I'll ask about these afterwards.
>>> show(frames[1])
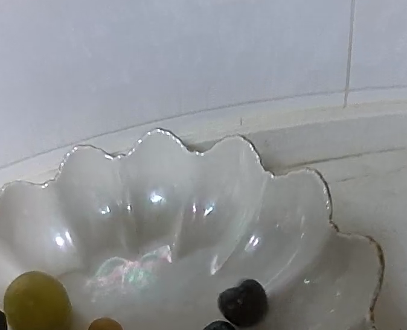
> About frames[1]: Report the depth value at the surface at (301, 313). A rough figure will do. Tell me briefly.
18 cm, roughly.
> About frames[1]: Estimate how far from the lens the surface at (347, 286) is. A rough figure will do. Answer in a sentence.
I'd estimate 17 cm.
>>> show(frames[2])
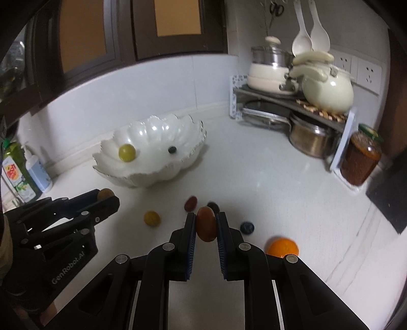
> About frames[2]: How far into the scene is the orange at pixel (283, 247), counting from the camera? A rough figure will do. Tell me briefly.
Approximately 17 cm.
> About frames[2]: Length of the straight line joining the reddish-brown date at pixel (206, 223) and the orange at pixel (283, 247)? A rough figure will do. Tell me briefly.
About 13 cm apart.
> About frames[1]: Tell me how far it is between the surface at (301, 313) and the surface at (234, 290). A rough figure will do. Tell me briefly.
~4 cm
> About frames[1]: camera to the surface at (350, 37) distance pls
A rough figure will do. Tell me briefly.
Looks like 28 cm.
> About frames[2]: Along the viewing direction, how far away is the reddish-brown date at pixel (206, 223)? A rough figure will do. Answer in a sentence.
The reddish-brown date at pixel (206, 223) sits about 11 cm away.
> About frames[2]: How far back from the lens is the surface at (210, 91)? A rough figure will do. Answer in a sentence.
The depth is 51 cm.
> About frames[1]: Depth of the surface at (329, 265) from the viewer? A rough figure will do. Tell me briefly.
Close to 18 cm.
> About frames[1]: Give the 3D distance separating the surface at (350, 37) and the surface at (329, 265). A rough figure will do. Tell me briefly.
approx 20 cm
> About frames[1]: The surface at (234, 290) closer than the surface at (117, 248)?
Yes.
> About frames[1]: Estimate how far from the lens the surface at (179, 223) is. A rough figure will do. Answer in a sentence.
I'd estimate 26 cm.
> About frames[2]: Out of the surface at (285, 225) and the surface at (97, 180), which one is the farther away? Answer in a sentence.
The surface at (97, 180) is further.
